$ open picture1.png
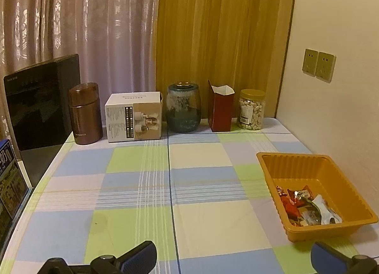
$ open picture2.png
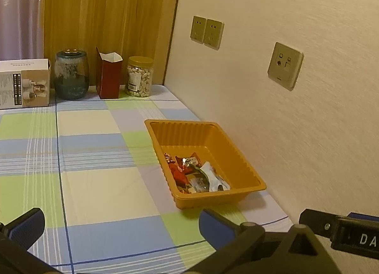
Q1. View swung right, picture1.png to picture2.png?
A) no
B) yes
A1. B

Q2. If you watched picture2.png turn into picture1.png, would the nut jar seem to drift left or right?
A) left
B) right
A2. B

